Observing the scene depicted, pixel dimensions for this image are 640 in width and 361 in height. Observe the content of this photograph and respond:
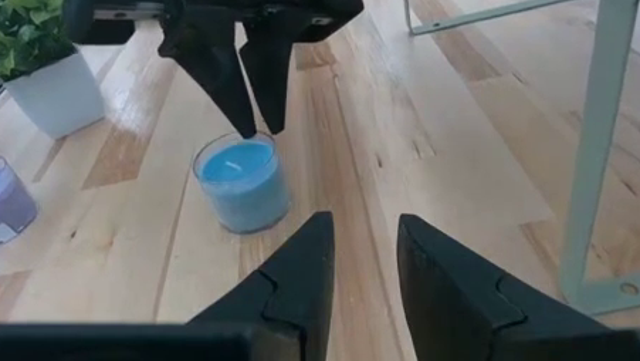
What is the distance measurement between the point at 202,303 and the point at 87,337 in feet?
0.76

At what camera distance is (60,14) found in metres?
0.36

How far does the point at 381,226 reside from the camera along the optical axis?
10.62 inches

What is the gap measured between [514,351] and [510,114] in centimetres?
30.0

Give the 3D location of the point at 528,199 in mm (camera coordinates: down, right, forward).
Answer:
(11, 119, 263)

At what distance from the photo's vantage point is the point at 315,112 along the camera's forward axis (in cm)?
37.6

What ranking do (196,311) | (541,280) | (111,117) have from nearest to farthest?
(541,280)
(196,311)
(111,117)

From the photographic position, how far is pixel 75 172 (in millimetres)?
381

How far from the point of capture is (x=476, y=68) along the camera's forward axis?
378 millimetres

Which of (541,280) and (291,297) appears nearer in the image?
(291,297)

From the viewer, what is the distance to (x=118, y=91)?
48.7 cm

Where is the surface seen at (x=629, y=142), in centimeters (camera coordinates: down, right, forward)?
(-2.3, 18.9, 27.9)

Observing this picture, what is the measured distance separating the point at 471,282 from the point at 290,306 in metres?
0.03

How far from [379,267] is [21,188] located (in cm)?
27.0

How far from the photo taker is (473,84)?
14.26 inches

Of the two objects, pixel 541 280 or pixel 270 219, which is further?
pixel 270 219

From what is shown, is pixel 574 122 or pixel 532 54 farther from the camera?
pixel 532 54

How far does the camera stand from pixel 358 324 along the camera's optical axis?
22.6cm

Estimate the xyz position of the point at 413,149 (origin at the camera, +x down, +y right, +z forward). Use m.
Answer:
(-0.021, 0.064, 0.316)

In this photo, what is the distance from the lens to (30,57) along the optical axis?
36.2cm

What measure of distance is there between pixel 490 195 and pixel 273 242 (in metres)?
0.13

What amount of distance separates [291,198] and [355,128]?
0.08m

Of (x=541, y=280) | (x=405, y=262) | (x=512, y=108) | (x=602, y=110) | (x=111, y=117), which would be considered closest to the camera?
(x=405, y=262)
